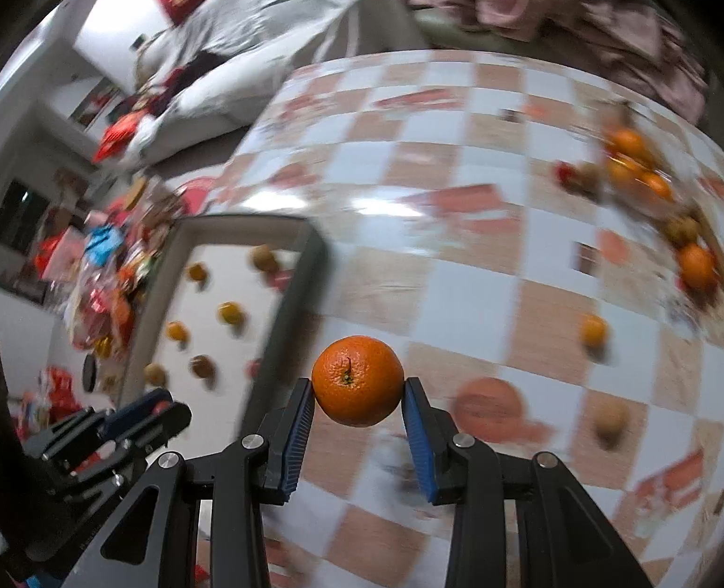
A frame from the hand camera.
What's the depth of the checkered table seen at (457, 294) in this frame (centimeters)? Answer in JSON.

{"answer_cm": 19.5}

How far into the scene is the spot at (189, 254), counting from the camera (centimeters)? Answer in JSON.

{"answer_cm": 31.8}

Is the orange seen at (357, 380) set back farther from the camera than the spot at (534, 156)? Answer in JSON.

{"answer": false}

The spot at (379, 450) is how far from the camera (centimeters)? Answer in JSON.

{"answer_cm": 17.5}

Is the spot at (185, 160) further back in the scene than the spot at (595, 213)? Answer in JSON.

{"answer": true}

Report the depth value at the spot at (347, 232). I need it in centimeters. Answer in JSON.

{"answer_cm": 24.5}

